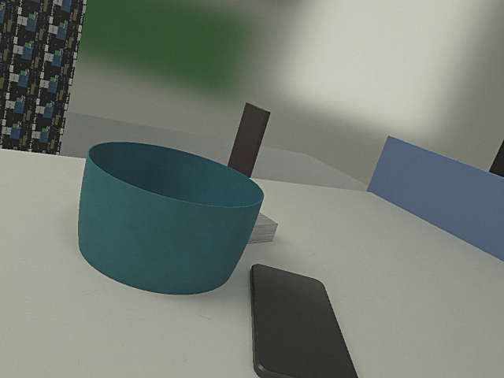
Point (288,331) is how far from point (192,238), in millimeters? 101
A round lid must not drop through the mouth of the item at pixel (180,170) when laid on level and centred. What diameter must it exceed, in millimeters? 154
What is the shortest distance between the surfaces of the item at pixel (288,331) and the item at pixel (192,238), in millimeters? 16
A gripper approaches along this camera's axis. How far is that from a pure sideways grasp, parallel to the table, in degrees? 15
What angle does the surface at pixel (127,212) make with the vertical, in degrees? 1
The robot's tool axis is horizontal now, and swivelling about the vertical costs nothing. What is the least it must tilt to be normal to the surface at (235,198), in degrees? 2
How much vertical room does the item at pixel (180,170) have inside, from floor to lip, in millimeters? 78
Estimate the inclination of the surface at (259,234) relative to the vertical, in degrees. 0
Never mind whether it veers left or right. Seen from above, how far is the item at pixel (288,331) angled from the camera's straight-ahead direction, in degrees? 6
